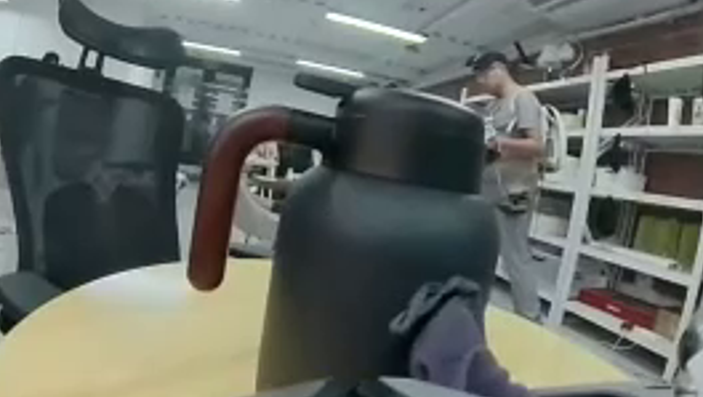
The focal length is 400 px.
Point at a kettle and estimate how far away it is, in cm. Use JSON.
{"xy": [390, 217], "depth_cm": 18.7}
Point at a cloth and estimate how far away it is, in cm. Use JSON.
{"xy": [443, 315], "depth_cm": 17.8}
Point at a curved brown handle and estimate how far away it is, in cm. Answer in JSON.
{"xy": [246, 131], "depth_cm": 21.1}
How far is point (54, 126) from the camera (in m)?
0.76
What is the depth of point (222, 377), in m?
0.29
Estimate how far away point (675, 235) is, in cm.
217.2
